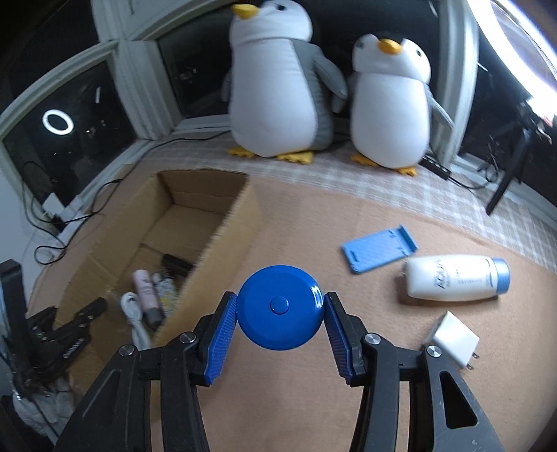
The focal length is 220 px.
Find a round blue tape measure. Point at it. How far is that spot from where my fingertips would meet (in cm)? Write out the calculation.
Where the fingertips would meet: pixel (281, 301), depth ≈ 12.9 cm
Round blue tape measure: pixel (279, 303), depth ≈ 10.5 cm
Forward = object depth - fingertip depth = 10.5 - 12.9 = -2.4 cm
Right of the fingertips ≈ -0.1 cm
Down from the fingertips ≈ -0.6 cm
Straight-line distance = √(forward² + right² + down²) = √((-2.4)² + (-0.1)² + (-0.6)²) = 2.5 cm
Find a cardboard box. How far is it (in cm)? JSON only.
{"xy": [202, 217], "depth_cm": 26.4}
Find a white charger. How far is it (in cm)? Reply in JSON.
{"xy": [449, 333], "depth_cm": 12.4}
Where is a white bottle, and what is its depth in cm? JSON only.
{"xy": [451, 276], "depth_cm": 14.8}
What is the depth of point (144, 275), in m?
0.203
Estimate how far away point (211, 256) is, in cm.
15.8
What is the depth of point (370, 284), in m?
0.187
